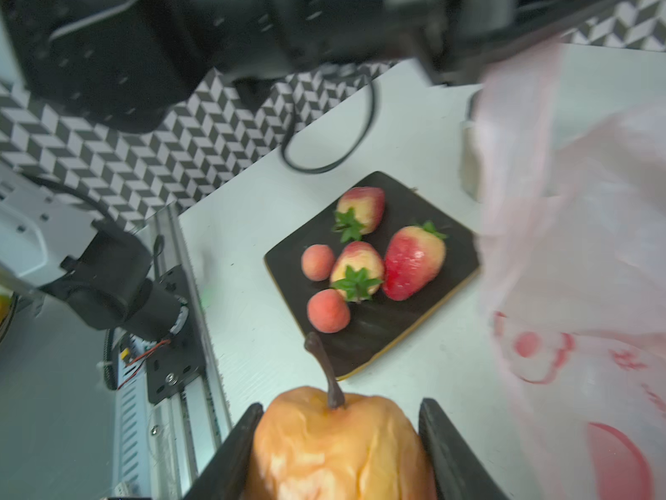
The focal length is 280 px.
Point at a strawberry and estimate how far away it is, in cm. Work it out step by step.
Pixel: (415, 253)
Edge pixels: (384, 259), (442, 262)
Apparent span = sqrt((442 - 384)^2 + (262 - 259)^2) = 58 px
Actual span: about 5.4 cm
Distance from the camera = focal length * actual span / apparent span = 280 * 5.4 / 58 = 26.1 cm
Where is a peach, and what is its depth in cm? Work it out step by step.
Pixel: (328, 311)
Edge pixels: (310, 321), (346, 302)
Apparent span = sqrt((346 - 310)^2 + (321 - 302)^2) = 41 px
Actual span: about 3.9 cm
Distance from the camera = focal length * actual span / apparent span = 280 * 3.9 / 41 = 26.6 cm
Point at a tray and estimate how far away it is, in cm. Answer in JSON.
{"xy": [384, 320], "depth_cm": 28.0}
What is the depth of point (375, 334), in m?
0.27
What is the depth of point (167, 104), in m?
0.13
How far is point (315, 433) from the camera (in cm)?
7.2
